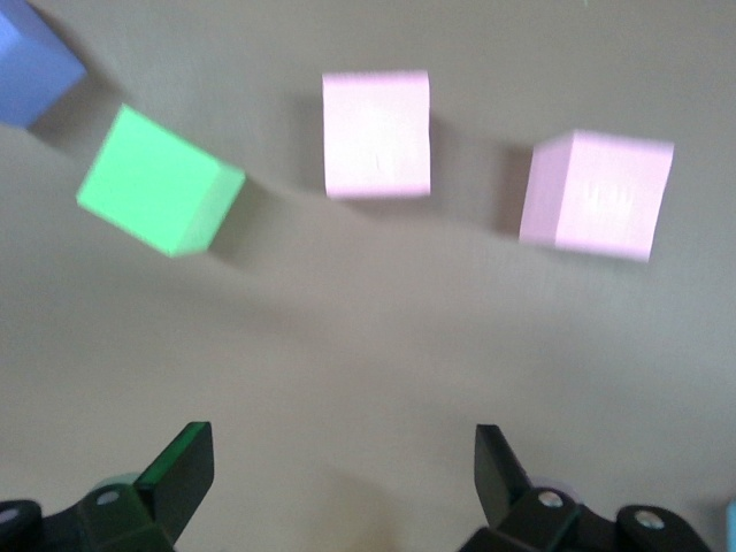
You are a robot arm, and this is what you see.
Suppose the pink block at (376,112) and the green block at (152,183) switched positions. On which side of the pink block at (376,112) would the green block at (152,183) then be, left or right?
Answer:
Right
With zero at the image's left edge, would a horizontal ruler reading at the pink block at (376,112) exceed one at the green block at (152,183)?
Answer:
Yes
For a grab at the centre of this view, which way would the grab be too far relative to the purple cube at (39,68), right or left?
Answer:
Right
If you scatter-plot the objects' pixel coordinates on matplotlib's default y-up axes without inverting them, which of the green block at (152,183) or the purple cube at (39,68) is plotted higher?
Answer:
The green block
